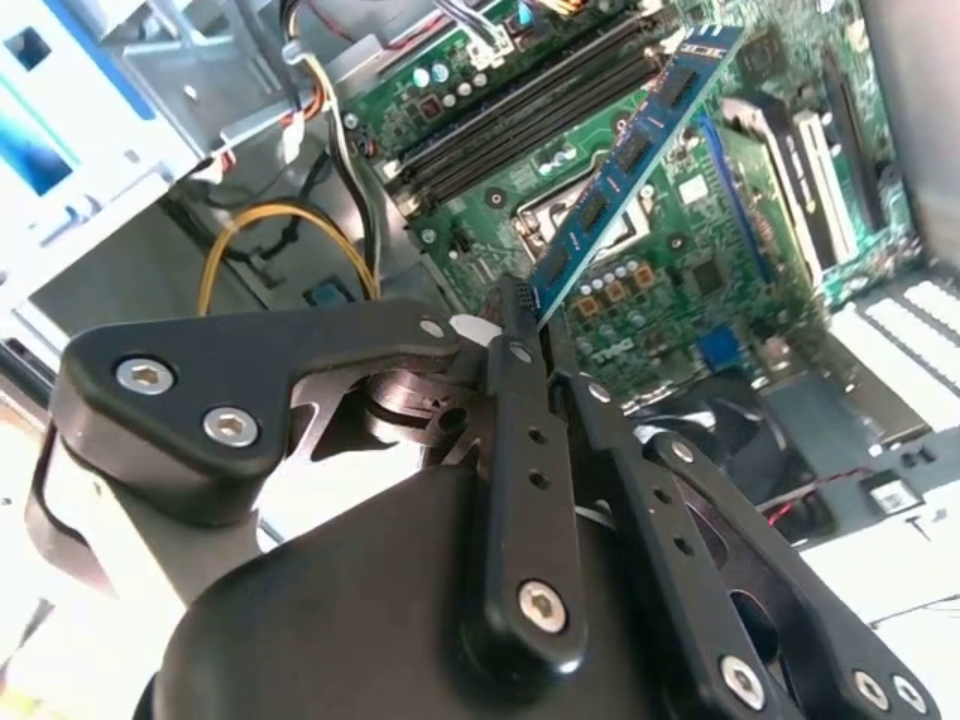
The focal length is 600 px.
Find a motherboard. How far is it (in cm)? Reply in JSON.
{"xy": [768, 216], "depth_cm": 27.7}
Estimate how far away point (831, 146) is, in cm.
30.1
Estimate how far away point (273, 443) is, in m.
0.075
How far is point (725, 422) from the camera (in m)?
0.300
